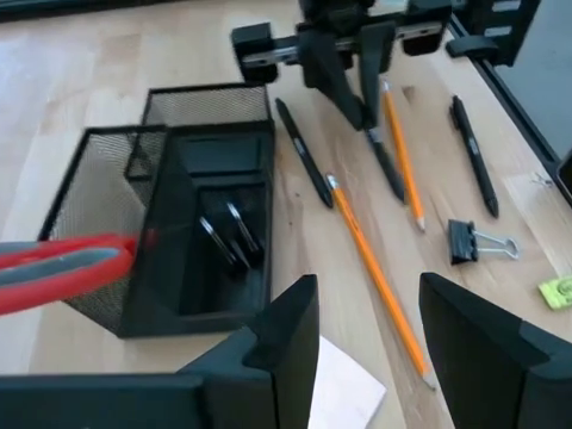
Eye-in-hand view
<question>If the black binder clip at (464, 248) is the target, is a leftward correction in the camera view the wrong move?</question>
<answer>Yes</answer>
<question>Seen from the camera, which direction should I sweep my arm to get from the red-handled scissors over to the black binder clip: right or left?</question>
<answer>Right</answer>
